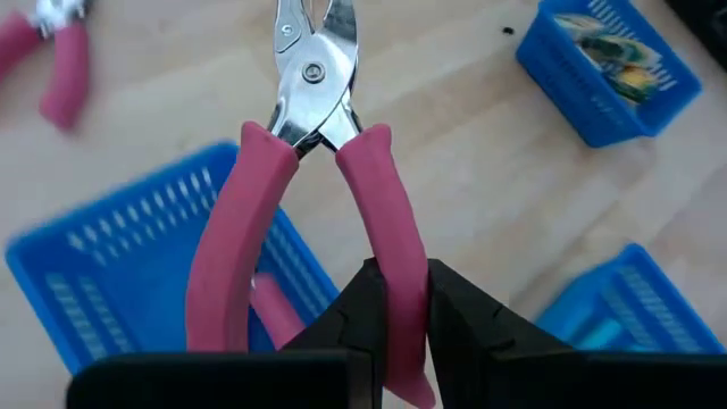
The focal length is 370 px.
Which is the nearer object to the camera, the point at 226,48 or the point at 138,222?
the point at 138,222

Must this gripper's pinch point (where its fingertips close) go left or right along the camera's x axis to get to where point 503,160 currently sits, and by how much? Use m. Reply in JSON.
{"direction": "right", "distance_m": 0.111}

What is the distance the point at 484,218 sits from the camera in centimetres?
30.2

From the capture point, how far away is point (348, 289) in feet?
0.27

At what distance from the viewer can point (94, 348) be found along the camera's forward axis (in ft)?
0.57

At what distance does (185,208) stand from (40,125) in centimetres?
10.9

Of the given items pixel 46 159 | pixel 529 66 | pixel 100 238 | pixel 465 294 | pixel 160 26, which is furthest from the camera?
pixel 529 66

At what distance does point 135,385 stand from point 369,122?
278 millimetres

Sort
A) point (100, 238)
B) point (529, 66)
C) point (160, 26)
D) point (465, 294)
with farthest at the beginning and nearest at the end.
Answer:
point (529, 66) → point (160, 26) → point (100, 238) → point (465, 294)

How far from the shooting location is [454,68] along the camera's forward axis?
0.34 m

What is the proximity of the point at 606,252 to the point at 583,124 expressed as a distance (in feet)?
0.41

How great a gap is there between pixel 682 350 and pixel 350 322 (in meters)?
0.33

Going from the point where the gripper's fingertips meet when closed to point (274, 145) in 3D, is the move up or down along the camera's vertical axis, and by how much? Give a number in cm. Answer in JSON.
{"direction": "up", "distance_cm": 3.5}

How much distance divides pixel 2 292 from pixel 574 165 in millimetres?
433

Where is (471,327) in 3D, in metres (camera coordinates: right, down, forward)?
(0.019, 0.021, 0.066)

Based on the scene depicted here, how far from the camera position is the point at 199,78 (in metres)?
0.27

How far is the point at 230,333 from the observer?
3.50 inches

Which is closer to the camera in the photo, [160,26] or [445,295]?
[445,295]

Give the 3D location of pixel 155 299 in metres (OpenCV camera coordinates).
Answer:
(-0.127, 0.055, 0.219)

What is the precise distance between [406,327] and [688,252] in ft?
1.33

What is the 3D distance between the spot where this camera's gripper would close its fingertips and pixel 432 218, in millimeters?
183

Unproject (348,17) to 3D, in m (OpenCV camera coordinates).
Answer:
(-0.005, -0.056, 0.107)

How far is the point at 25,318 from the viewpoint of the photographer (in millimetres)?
200

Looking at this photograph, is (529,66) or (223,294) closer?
(223,294)

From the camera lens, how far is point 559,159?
1.130 ft

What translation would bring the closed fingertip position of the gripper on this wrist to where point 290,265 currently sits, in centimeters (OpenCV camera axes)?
(-5.4, 1.3, 9.9)

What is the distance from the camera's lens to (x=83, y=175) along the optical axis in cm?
22.8
